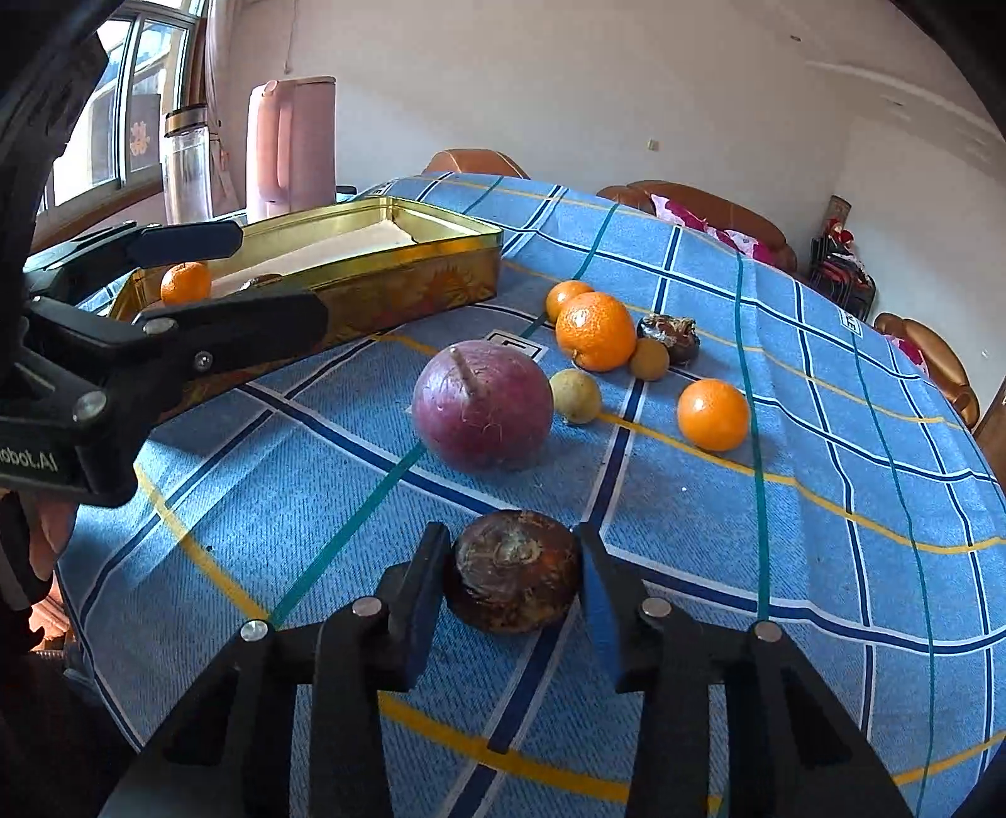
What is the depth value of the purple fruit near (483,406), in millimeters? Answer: around 122 mm
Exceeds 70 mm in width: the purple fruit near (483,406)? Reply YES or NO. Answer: NO
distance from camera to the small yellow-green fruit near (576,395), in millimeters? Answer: around 175 mm
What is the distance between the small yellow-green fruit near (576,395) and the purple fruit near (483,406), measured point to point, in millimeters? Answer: around 66 mm
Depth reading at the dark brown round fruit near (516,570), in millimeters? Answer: around 98 mm
